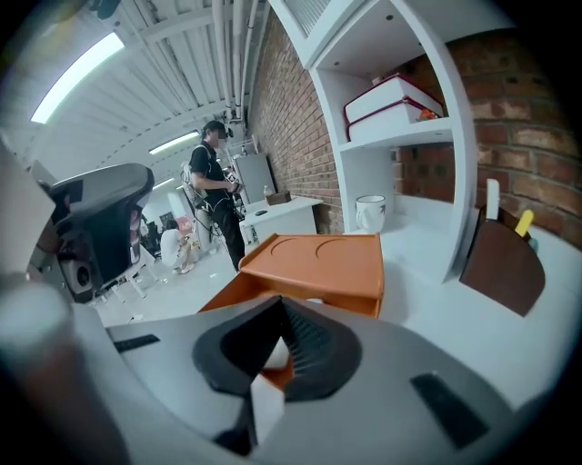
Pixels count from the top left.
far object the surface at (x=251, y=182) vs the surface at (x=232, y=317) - The surface at (x=251, y=182).
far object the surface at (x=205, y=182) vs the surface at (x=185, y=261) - The surface at (x=185, y=261).
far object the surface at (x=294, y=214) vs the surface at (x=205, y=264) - The surface at (x=205, y=264).
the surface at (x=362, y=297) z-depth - 14 cm.
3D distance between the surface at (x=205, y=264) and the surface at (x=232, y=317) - 260 cm.
